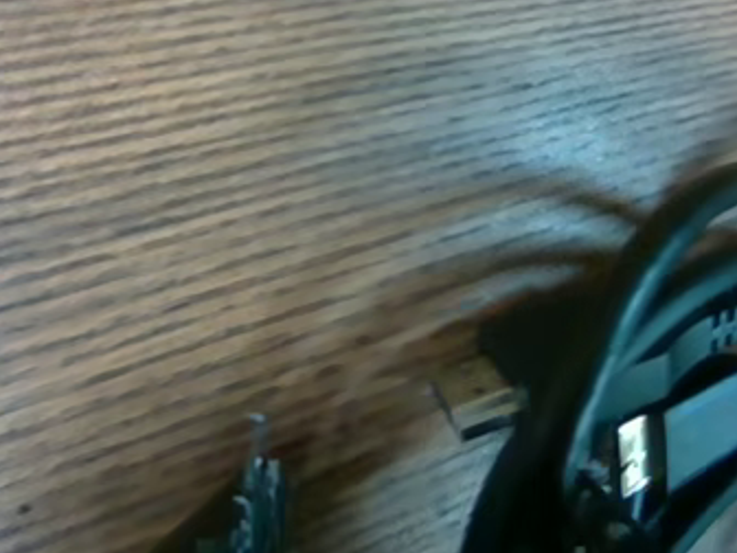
Judging by eye, point (441, 545) is 4.5 inches from the camera.
Judging by eye, point (347, 323) is 4.1 inches from the camera.
Point (325, 374) lies at roughly 4.1 inches from the camera.
The direct distance between point (325, 374) and point (338, 222) works out to 0.9 inches.
The camera is separated from point (632, 71) by 4.7 inches.
Seen from the camera, point (338, 222) lies at a depth of 4.1 inches.
Looking at point (648, 148) and point (49, 317), what sits nearer the lens is point (49, 317).
